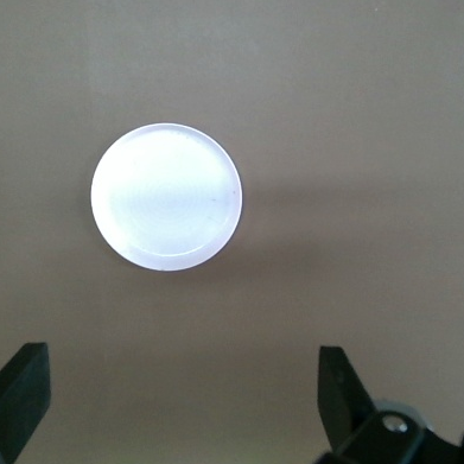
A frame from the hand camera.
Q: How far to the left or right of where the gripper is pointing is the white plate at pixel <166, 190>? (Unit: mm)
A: Left by 51 millimeters
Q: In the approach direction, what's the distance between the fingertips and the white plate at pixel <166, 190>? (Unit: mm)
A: 419 millimeters
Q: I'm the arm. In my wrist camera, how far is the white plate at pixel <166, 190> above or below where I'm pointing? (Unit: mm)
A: Up by 10 millimeters
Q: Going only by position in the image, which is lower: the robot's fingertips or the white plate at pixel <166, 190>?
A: The robot's fingertips
